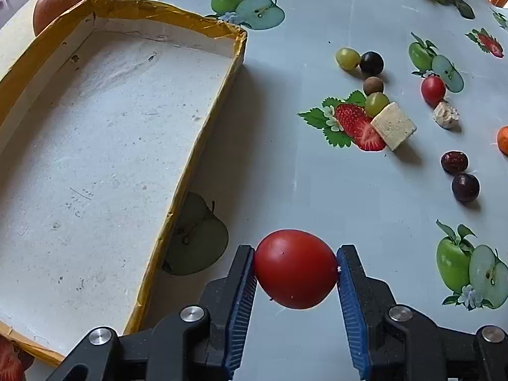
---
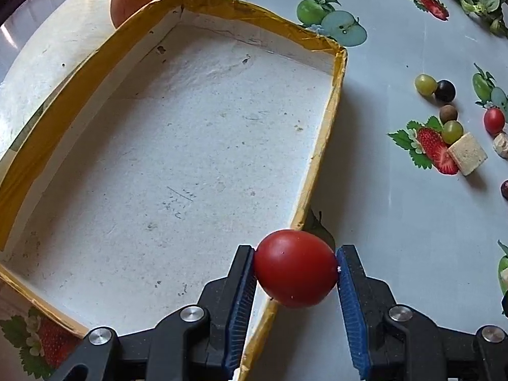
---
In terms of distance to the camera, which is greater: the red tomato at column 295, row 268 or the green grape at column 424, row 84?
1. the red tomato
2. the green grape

2. the green grape

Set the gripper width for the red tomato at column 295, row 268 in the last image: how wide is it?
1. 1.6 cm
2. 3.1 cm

2. 3.1 cm

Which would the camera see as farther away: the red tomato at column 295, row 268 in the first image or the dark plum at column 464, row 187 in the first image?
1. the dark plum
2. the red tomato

1. the dark plum

